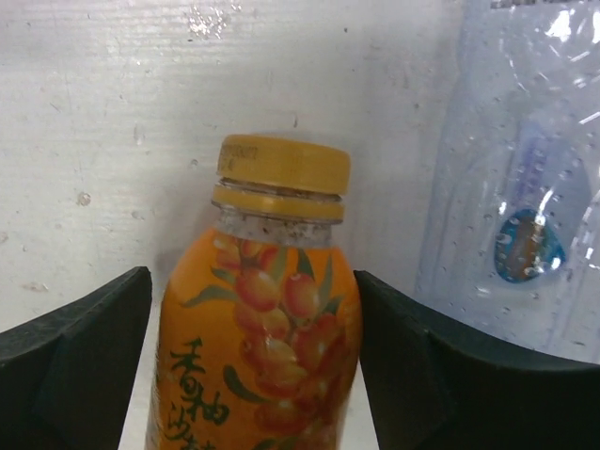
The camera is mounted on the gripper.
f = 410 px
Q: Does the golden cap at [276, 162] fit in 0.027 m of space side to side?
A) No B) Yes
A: B
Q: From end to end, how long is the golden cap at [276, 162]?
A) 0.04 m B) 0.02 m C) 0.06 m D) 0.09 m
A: A
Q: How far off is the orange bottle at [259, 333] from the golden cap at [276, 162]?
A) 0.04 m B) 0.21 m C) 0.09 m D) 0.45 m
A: A
